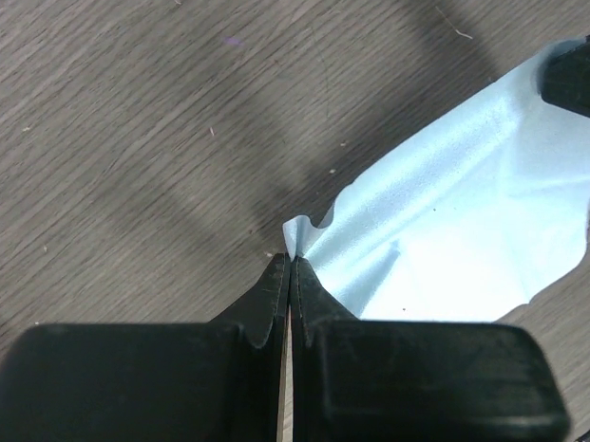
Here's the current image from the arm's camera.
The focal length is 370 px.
Prompt: camera distance: the point at <536, 287> less than the point at <246, 43>?
Response: nope

Prompt: Estimate how far from the lens the point at <163, 378> is.
Response: 3.1 cm

Prompt: So how far away from us is the point at <200, 38> in this picture?
Response: 13.6 cm

Prompt: In three-dimensional space, how far apart are the point at <296, 157> and the point at <200, 38>?
Response: 5.7 cm

Prompt: Estimate the distance between the camera and the point at <172, 120>.
Response: 14.2 cm

